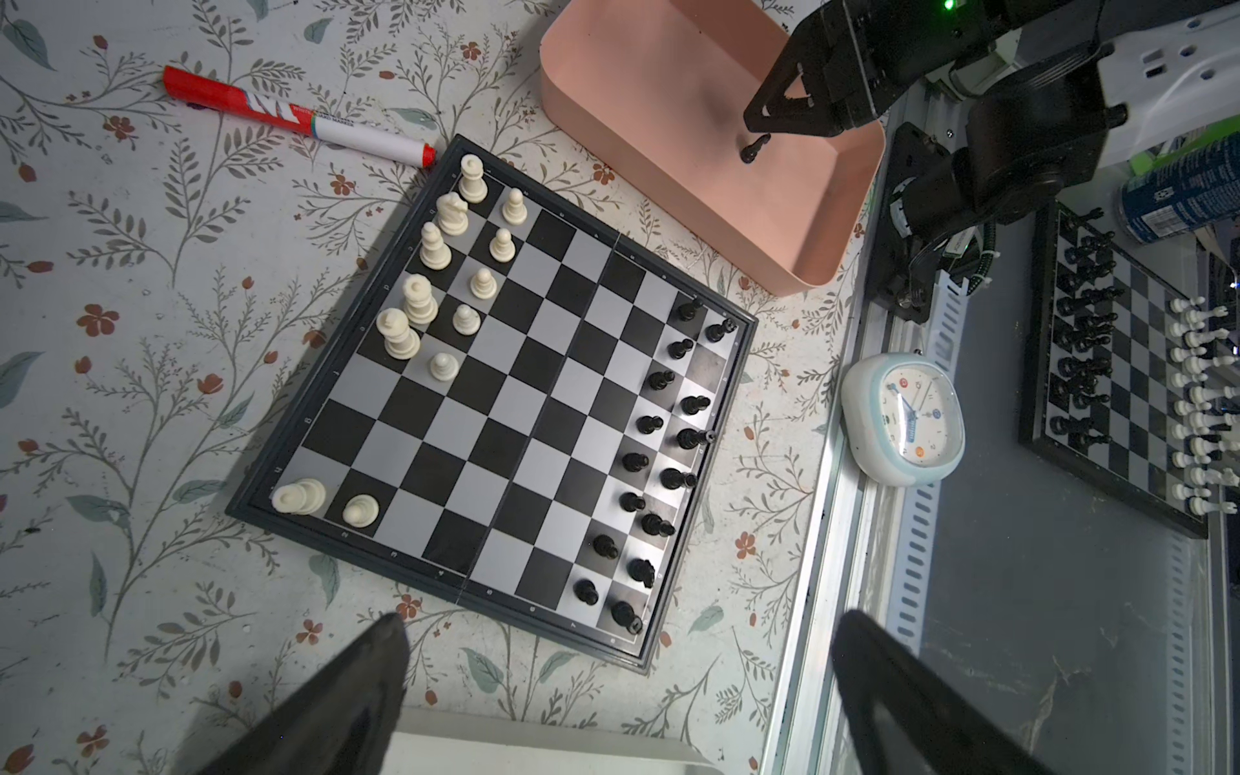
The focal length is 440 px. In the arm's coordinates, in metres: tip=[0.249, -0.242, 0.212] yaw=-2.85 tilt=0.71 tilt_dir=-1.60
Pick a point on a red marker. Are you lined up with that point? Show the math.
Red marker: pixel (196, 90)
Spot straight below the gripper: (536, 540)
Offset right in the picture ≈ -0.205 m
Offset up in the picture ≈ 0.243 m
Picture right, in the arm's axes = (cos(yaw), sin(yaw)) = (cos(-2.85), sin(-2.85)) = (-0.958, -0.287)
Picture up, in the arm's axes = (-sin(yaw), cos(yaw)) = (0.287, -0.958)
Move = offset right × picture right + offset up × picture up = -0.205 × (-0.958, -0.287) + 0.243 × (0.287, -0.958) = (0.266, -0.174) m
Target = tip + move = (0.249, -0.242) + (0.266, -0.174) = (0.515, -0.416) m
Length of the move = √(0.266² + (-0.174)²) = 0.318 m
Lined up (within 0.02 m)? 0.318 ≥ 0.02, so no
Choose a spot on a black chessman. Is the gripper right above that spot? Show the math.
Black chessman: pixel (721, 329)
Spot straight below the gripper: (536, 540)
Offset right in the picture ≈ 0.126 m
Offset up in the picture ≈ 0.132 m
Picture right, in the arm's axes = (cos(yaw), sin(yaw)) = (cos(-2.85), sin(-2.85)) = (-0.958, -0.287)
Picture up, in the arm's axes = (-sin(yaw), cos(yaw)) = (0.287, -0.958)
Move = offset right × picture right + offset up × picture up = 0.126 × (-0.958, -0.287) + 0.132 × (0.287, -0.958) = (-0.083, -0.163) m
Target = tip + move = (0.249, -0.242) + (-0.083, -0.163) = (0.166, -0.405) m
Length of the move = √((-0.083)² + (-0.163)²) = 0.183 m
Lined up (within 0.02 m)? 0.183 ≥ 0.02, so no
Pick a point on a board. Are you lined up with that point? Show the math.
Board: pixel (484, 458)
Spot straight below the gripper: (536, 540)
Offset right in the picture ≈ -0.032 m
Offset up in the picture ≈ 0.045 m
Picture right, in the arm's axes = (cos(yaw), sin(yaw)) = (cos(-2.85), sin(-2.85)) = (-0.958, -0.287)
Picture up, in the arm's axes = (-sin(yaw), cos(yaw)) = (0.287, -0.958)
Move = offset right × picture right + offset up × picture up = -0.032 × (-0.958, -0.287) + 0.045 × (0.287, -0.958) = (0.044, -0.034) m
Target = tip + move = (0.249, -0.242) + (0.044, -0.034) = (0.293, -0.276) m
Length of the move = √(0.044² + (-0.034)²) = 0.056 m
Lined up (within 0.02 m)? 0.056 ≥ 0.02, so no
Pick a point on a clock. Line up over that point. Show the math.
Clock: pixel (898, 394)
Spot straight below the gripper: (536, 540)
Offset right in the picture ≈ 0.292 m
Offset up in the picture ≈ 0.098 m
Picture right, in the arm's axes = (cos(yaw), sin(yaw)) = (cos(-2.85), sin(-2.85)) = (-0.958, -0.287)
Picture up, in the arm's axes = (-sin(yaw), cos(yaw)) = (0.287, -0.958)
Move = offset right × picture right + offset up × picture up = 0.292 × (-0.958, -0.287) + 0.098 × (0.287, -0.958) = (-0.252, -0.178) m
Target = tip + move = (0.249, -0.242) + (-0.252, -0.178) = (-0.003, -0.420) m
Length of the move = √((-0.252)² + (-0.178)²) = 0.309 m
Lined up before the move (within 0.02 m)? 0.309 ≥ 0.02, so no
